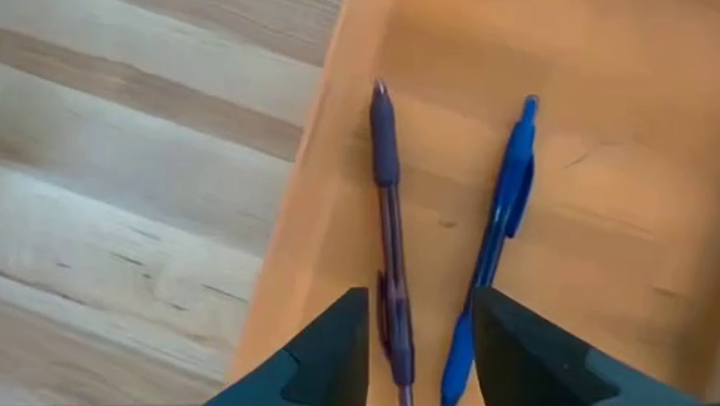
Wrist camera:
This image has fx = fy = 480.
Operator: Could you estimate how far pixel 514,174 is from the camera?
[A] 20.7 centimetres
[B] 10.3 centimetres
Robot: [A] 20.7 centimetres
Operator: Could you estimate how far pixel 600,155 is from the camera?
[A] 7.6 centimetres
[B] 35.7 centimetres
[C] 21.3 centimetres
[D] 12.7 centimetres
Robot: [C] 21.3 centimetres
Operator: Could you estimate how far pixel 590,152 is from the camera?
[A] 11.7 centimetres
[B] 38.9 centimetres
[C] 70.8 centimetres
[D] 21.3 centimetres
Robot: [D] 21.3 centimetres
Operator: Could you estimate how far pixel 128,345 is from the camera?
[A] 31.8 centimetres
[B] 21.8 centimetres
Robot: [B] 21.8 centimetres
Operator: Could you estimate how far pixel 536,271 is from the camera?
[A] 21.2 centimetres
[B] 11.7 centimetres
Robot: [A] 21.2 centimetres
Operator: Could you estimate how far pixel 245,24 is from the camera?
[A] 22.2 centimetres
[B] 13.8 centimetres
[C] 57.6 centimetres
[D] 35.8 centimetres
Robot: [A] 22.2 centimetres
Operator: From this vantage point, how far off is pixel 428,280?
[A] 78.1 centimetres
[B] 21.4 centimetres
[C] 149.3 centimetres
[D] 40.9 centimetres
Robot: [B] 21.4 centimetres
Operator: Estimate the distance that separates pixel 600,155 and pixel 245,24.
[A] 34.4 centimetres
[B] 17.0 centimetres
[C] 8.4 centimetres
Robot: [B] 17.0 centimetres
